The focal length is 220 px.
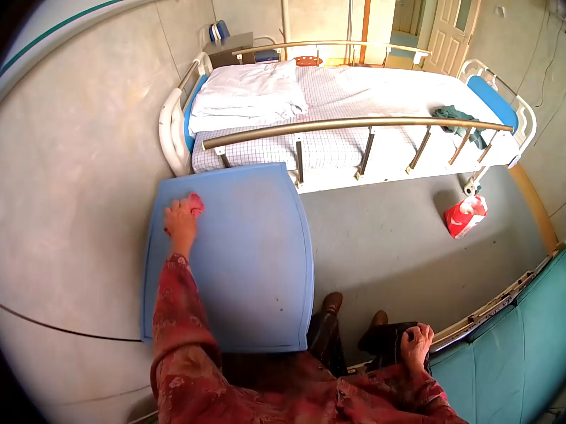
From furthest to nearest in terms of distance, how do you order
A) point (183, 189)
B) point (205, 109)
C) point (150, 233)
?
1. point (205, 109)
2. point (183, 189)
3. point (150, 233)

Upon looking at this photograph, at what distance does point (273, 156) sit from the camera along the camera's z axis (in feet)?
2.52

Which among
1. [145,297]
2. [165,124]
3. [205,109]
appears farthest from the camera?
[205,109]

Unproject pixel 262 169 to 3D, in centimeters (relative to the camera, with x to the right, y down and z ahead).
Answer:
(-5.5, -11.5, 58.3)

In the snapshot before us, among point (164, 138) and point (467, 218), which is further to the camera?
point (467, 218)

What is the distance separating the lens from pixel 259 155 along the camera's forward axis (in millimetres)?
765

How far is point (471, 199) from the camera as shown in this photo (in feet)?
3.24

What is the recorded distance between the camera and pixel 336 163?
0.80m

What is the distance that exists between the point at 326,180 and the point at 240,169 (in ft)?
1.34

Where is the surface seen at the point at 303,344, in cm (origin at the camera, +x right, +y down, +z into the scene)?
(3.5, 26.1, 36.7)

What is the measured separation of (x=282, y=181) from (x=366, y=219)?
32.49 inches

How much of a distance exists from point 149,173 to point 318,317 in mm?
730

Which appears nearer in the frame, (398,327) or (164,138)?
(398,327)

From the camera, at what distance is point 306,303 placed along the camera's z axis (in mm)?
416

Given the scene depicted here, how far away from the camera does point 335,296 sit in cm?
100.0

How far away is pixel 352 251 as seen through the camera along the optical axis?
1.14 meters

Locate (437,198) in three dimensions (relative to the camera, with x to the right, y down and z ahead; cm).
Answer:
(102.4, -8.7, 118.4)

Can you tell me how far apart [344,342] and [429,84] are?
1.60m

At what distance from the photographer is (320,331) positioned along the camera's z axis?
0.56m

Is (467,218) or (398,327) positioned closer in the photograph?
(398,327)

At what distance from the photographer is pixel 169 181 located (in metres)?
0.60

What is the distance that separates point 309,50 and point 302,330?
2.65 meters

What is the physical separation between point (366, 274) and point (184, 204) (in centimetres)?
95.0
